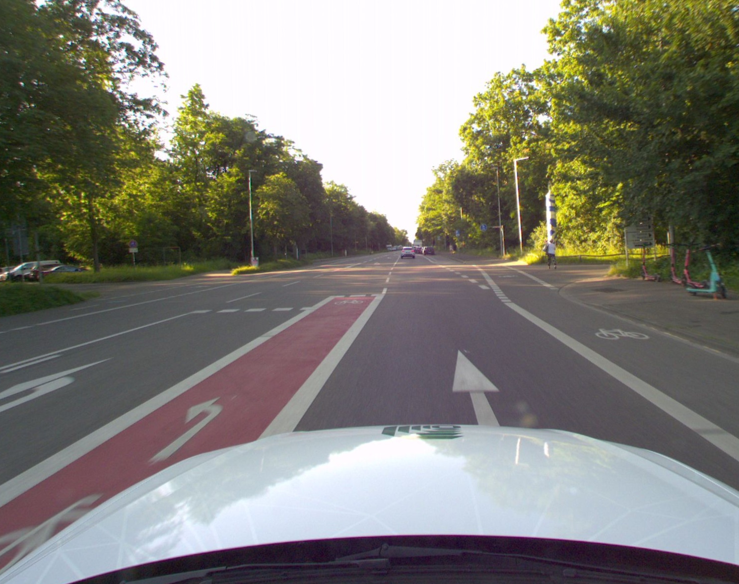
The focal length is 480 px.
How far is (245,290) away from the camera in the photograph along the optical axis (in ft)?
63.6

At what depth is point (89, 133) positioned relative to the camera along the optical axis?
1428 cm

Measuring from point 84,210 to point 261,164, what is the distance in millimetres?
22855

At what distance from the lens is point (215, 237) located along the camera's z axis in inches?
2244

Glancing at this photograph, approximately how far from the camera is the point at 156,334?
31.5 ft

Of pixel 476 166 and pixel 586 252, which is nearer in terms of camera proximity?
pixel 586 252

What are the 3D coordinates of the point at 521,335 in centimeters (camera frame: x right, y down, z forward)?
(252, 69, 779)

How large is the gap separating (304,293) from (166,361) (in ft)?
31.6

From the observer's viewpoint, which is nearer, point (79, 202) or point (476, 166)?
point (79, 202)

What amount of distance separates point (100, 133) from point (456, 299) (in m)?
11.9

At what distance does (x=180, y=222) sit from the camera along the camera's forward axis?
64186mm

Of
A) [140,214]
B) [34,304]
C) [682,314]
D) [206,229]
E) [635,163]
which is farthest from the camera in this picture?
[206,229]

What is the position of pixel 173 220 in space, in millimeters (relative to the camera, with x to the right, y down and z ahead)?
(-24392, -9159, 63039)

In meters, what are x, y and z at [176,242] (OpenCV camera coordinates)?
(-23.19, -6.22, 61.12)

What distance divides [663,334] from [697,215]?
590 centimetres

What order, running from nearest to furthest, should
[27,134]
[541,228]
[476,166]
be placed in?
[27,134]
[541,228]
[476,166]

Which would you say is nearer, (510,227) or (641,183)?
(641,183)

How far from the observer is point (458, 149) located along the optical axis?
48843mm

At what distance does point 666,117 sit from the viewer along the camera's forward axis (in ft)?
37.2

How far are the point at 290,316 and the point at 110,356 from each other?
4.05m

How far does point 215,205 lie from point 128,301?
4443cm

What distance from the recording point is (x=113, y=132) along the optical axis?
15.3 metres

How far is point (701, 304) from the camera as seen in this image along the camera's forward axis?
30.9ft
